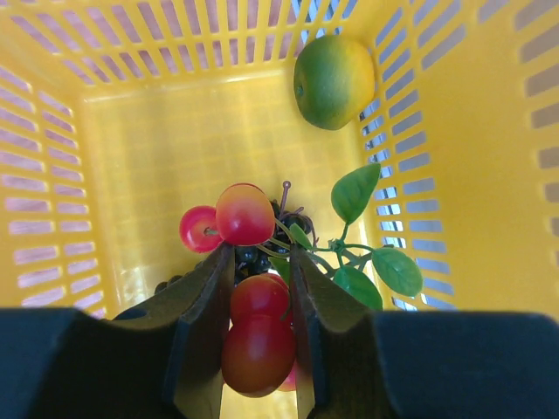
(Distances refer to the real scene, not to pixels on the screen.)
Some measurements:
The segment joining the point at column 31, row 327 and the point at column 500, row 249 has a length of 213 millimetres.
Between the point at column 79, row 59 and the point at column 116, row 168, the distance is 94 millimetres.
Between the point at column 541, row 28 and the point at column 79, row 59, the nearer to the camera turns out to be the point at column 541, row 28.
Relative to the camera, the point at column 116, row 168 sits at a depth of 310 millimetres.
From where the picture was taken, the point at column 31, row 327 is about 32 millimetres away.
The distance separating the point at column 113, row 121 and the point at column 541, row 28 is roughly 312 millimetres.
In terms of distance to the camera, between the point at column 113, row 121 and the point at column 500, row 249 the larger belongs to the point at column 113, row 121.
The point at column 330, row 110 appears at a camera distance of 271 millimetres.
